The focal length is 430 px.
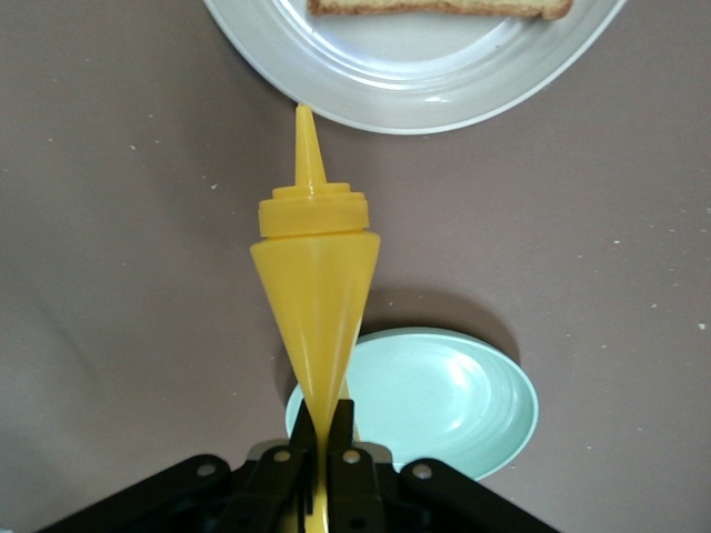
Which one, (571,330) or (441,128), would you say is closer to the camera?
(441,128)

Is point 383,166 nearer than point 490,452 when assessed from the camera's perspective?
Yes

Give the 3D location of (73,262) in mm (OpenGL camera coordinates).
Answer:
(-192, 4, -287)

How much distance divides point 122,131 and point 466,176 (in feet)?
0.651

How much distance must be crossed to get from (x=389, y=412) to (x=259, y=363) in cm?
11.7

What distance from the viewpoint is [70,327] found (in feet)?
1.044

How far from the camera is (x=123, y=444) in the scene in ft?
1.304

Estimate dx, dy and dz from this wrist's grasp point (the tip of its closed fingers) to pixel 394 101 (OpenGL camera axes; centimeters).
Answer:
(2.9, 14.4, -5.4)

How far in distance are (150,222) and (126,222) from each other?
0.051 feet

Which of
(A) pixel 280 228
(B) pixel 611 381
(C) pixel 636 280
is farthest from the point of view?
(B) pixel 611 381

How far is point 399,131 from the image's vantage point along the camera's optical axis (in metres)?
0.216

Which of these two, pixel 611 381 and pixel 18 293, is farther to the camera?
pixel 611 381

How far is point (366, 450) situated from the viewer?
127 millimetres

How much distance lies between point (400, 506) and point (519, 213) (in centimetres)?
20.8

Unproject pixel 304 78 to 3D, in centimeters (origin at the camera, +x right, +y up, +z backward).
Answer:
(-2.6, 9.2, -20.7)

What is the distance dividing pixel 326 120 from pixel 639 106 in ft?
0.565

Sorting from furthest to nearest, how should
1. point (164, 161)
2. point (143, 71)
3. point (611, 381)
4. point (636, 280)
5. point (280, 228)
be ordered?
point (611, 381) → point (636, 280) → point (164, 161) → point (143, 71) → point (280, 228)

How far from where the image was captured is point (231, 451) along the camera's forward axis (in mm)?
403

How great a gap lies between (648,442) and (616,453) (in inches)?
1.18

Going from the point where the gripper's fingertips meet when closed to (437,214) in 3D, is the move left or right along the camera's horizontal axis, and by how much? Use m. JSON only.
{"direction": "right", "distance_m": 0.060}

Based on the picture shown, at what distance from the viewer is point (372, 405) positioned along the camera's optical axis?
0.360 metres

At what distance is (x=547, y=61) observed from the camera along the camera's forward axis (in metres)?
0.202

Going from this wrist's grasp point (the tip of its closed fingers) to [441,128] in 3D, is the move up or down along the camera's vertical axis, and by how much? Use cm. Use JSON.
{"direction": "up", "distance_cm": 13.0}

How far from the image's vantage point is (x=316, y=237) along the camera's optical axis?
0.136 m

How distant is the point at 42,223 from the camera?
271mm

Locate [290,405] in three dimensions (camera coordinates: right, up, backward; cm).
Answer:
(-5.2, -10.6, -33.2)

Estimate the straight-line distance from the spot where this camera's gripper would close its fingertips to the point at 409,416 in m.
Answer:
0.223
